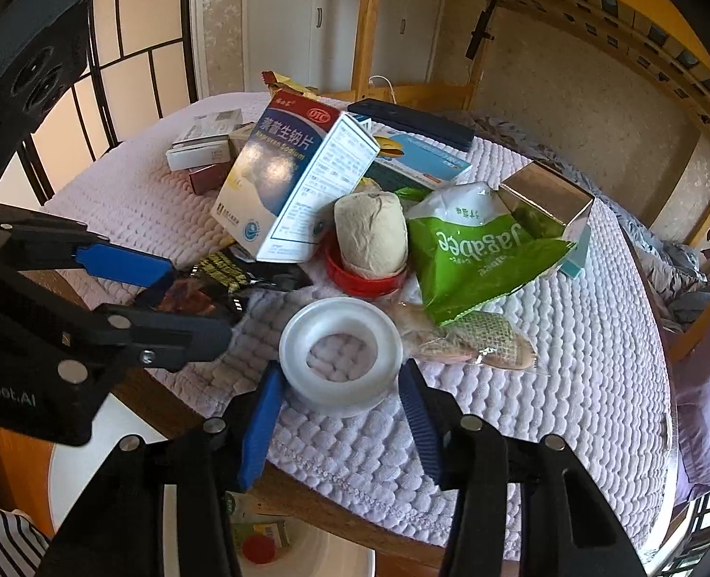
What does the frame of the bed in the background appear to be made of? Light-coloured wood
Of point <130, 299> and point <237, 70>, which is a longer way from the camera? point <237, 70>
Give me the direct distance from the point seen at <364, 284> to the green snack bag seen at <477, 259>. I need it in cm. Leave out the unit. 6.5
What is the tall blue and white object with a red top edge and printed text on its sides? It is a medicine box.
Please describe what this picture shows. Black robotic grippers with blue pads are positioned over a round table with a pale textured cover, on which boxes, food packaging and a white ring are gathered.
